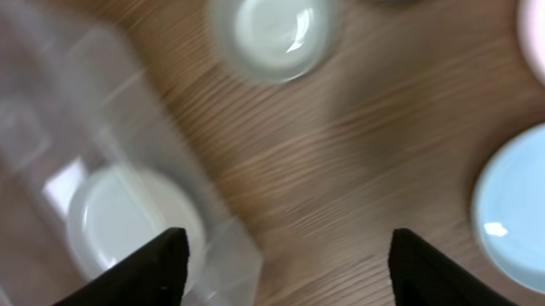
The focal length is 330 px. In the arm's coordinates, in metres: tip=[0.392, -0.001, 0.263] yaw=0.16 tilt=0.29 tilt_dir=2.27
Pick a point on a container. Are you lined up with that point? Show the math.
Container: at (66, 117)
Going straight down, the gripper lands at: (322, 116)
Error right in the picture ≈ -0.329 m
Error up in the picture ≈ -0.011 m
Picture right, in the arm's axes = (cos(yaw), sin(yaw)) = (cos(0.16), sin(0.16)) = (0.987, 0.159)
Picture up, in the arm's axes = (-sin(yaw), cos(yaw)) = (-0.159, 0.987)
Move = error right · picture right + error up · picture up = -0.329 · (0.987, 0.159) + (-0.011) · (-0.159, 0.987) = (-0.323, -0.063) m
Goal = tip + move = (0.392, -0.001) + (-0.323, -0.063) = (0.069, -0.064) m
Distance to move = √((-0.323)² + (-0.063)²) = 0.329 m
Lined up (within 0.02 m)? 0.329 ≥ 0.02, so no
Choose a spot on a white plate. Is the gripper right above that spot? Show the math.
White plate: at (541, 188)
Going straight down, the gripper lands at: (322, 116)
Error right in the picture ≈ 0.224 m
Error up in the picture ≈ -0.066 m
Picture right, in the arm's axes = (cos(yaw), sin(yaw)) = (cos(0.16), sin(0.16)) = (0.987, 0.159)
Picture up, in the arm's axes = (-sin(yaw), cos(yaw)) = (-0.159, 0.987)
Move = error right · picture right + error up · picture up = 0.224 · (0.987, 0.159) + (-0.066) · (-0.159, 0.987) = (0.232, -0.030) m
Goal = tip + move = (0.392, -0.001) + (0.232, -0.030) = (0.624, -0.031) m
Distance to move = √(0.232² + (-0.030)²) = 0.234 m
Lined up (within 0.02 m)? 0.234 ≥ 0.02, so no
